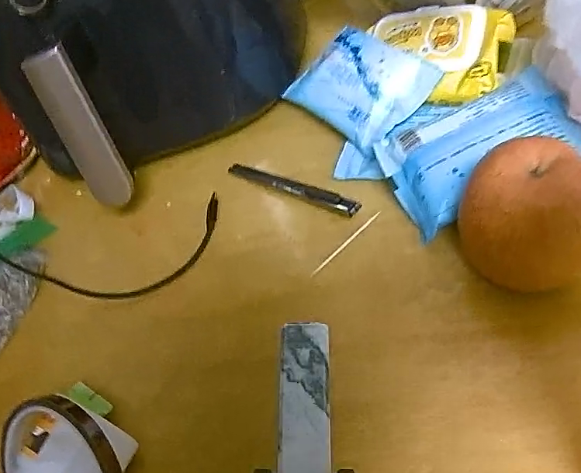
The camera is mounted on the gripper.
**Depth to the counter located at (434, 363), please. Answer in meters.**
approx. 0.284 meters

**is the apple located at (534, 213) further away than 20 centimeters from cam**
yes

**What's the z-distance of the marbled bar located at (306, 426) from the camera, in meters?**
approx. 0.123 meters

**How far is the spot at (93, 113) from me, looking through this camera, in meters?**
approx. 0.381 meters

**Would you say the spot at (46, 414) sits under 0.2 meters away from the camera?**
no

